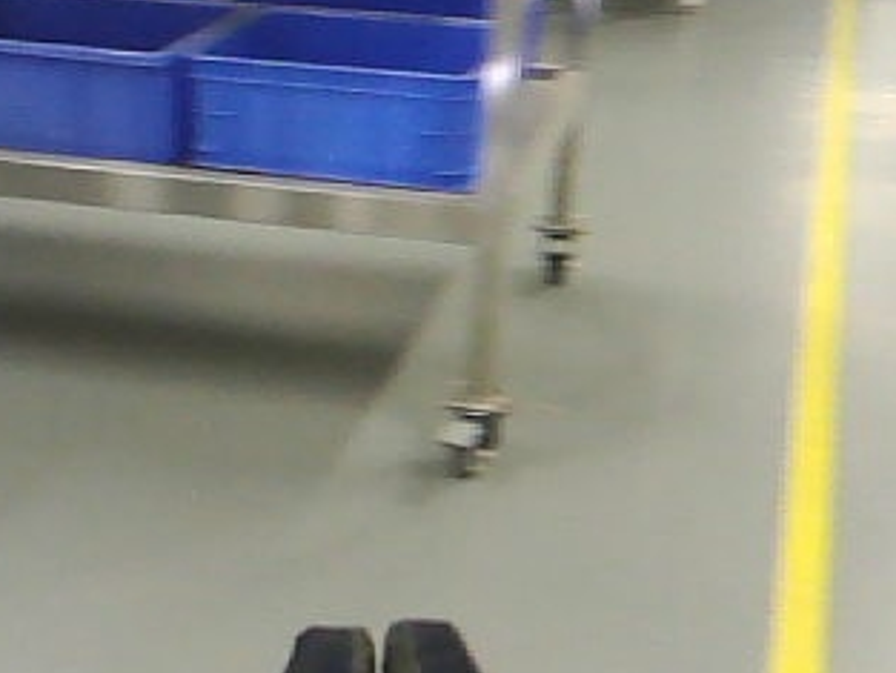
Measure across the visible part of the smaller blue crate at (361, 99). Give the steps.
Actual size ~ 40.8 cm
Opposite edges: (196, 88), (482, 108)
Size in pixels = sqrt((482 - 196)**2 + (108 - 88)**2) = 287 px
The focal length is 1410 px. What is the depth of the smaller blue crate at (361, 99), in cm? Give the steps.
Depth = focal length * actual size / size in pixels = 1410 * 40.8 / 287 = 200.4 cm
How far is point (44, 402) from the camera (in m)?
2.212
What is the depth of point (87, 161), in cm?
206.2
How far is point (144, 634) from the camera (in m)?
1.676
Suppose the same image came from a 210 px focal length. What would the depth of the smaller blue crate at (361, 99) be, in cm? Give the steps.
Depth = focal length * actual size / size in pixels = 210 * 40.8 / 287 = 29.9 cm
